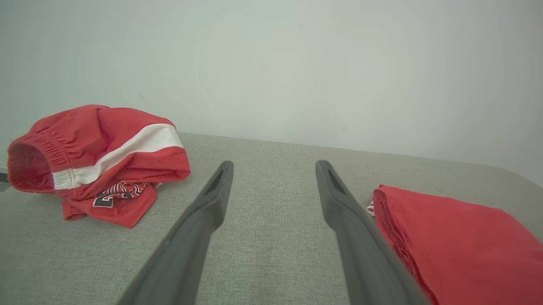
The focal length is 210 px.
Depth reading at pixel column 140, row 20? about 48.4 cm
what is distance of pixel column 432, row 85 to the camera about 57.3 cm
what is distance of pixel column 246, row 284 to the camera about 18.3 cm
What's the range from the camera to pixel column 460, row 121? about 62.4 cm
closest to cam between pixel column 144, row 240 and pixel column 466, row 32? pixel column 144, row 240
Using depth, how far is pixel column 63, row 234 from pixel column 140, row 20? about 52.1 cm
